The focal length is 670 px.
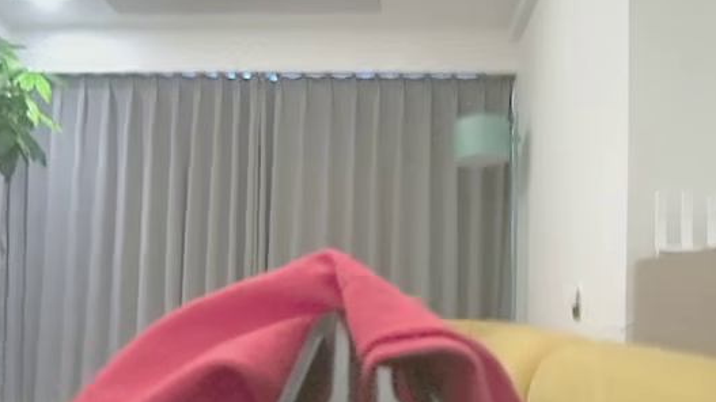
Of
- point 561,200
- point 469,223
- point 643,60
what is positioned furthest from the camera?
point 469,223

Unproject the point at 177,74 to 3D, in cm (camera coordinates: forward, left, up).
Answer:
(396.3, 104.5, 72.5)

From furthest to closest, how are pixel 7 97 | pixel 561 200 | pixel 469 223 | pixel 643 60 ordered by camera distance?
pixel 469 223
pixel 7 97
pixel 561 200
pixel 643 60

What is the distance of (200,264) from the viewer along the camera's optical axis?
3.827 m

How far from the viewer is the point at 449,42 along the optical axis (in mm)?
3887

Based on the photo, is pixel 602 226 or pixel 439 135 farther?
pixel 439 135

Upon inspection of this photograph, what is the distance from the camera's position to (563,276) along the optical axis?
2539 mm

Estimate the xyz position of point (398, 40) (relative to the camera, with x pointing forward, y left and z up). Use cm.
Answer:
(390.8, -22.8, 90.1)

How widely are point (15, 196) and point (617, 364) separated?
377.8cm

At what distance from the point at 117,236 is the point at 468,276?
203.1 centimetres

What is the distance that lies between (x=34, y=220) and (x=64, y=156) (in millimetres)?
415

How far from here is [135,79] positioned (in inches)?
158.79

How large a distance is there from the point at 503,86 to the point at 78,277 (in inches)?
105.69

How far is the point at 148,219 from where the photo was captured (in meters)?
3.890

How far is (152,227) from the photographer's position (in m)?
3.882

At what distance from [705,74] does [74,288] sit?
3.384 m

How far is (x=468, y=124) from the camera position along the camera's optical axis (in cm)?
327.8

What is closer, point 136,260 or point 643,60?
point 643,60

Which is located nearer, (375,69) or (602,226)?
(602,226)

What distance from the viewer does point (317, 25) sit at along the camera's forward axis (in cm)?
395.5

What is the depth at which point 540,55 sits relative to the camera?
3.212m

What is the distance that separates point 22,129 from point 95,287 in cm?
102.7

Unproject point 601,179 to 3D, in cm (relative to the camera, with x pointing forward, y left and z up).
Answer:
(210.2, -75.5, 6.3)
